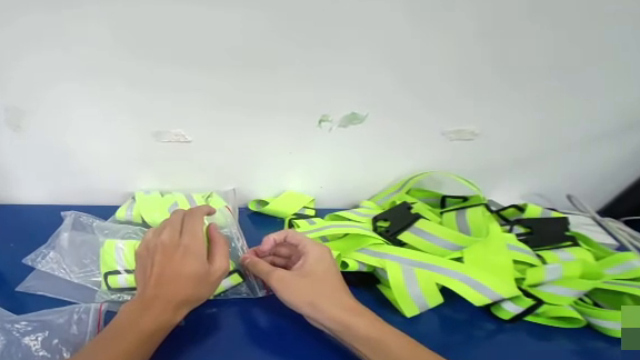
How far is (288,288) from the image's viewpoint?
29.9 centimetres

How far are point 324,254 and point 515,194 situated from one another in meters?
0.467

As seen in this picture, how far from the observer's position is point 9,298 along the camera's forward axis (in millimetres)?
329

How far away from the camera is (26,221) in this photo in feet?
1.405

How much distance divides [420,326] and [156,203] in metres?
0.358

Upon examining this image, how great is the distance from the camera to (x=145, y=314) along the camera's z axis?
0.240m

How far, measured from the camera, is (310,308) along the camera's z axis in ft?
0.960

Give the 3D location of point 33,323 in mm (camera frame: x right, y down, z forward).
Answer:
(-232, 161, 218)

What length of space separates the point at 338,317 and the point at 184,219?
164 mm

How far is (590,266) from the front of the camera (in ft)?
1.464

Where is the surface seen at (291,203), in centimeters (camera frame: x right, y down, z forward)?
(-3.8, 4.5, 52.6)

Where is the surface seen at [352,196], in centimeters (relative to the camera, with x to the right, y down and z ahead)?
(4.4, 3.6, 60.3)

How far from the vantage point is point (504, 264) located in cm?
42.3

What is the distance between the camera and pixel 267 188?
1.791 feet

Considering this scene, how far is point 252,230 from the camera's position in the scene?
532 millimetres
